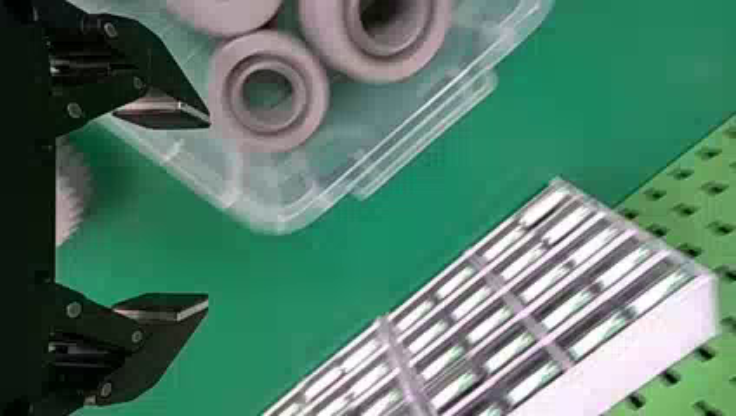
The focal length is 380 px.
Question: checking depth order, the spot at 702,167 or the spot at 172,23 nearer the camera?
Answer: spot at 172,23

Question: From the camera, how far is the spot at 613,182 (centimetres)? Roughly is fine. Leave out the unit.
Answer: 59

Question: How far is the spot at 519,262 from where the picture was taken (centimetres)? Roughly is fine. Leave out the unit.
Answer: 49

